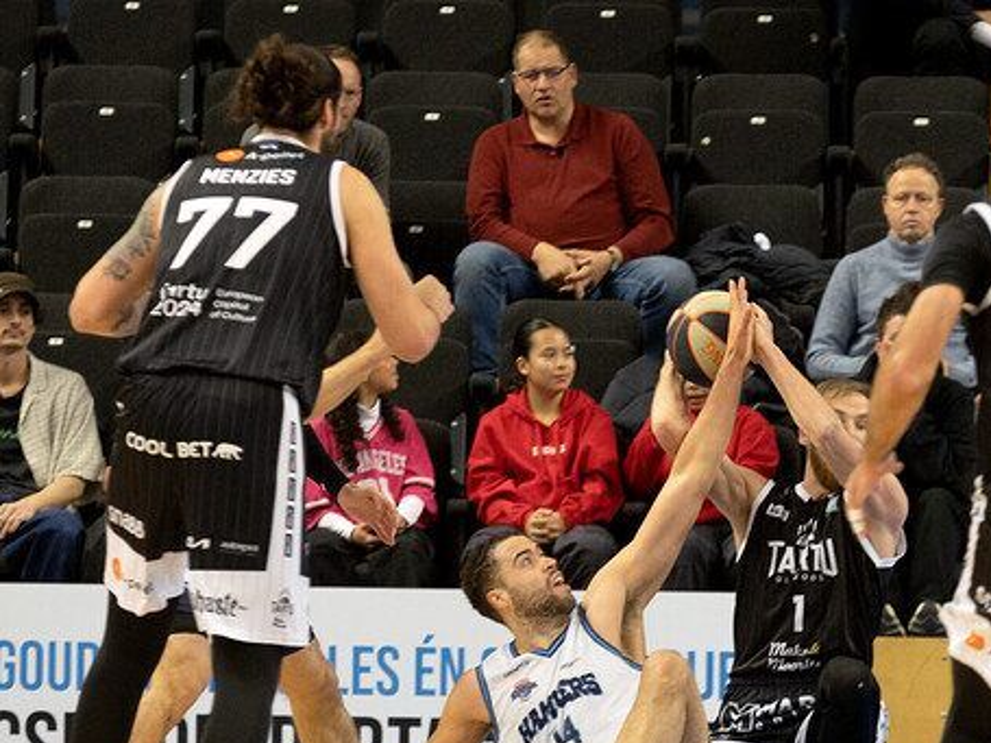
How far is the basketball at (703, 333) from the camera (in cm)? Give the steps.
Endpoints: (719, 289), (696, 385)
True span ≈ 27.2 cm
Apparent span = √((719 - 696)² + (385 - 289)²) = 99 px
Focal length ≈ 4230 px
Distance from the camera = focal length × true span / apparent span = 4230 × 27.2 / 99 = 1162.2 cm
